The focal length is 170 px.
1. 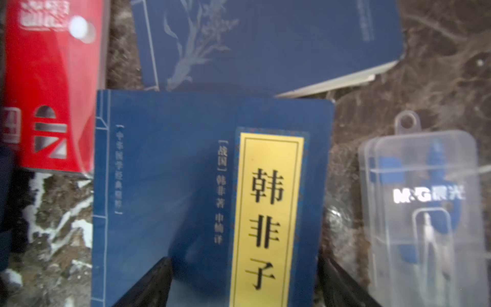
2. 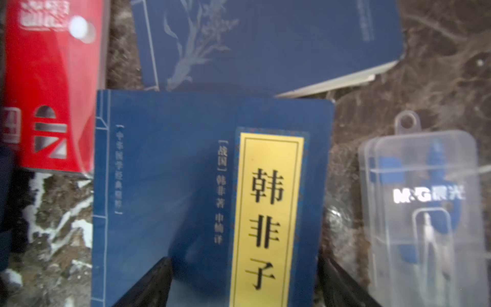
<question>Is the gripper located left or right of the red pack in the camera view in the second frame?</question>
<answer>Right.</answer>
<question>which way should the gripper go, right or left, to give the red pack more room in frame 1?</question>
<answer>Right.</answer>
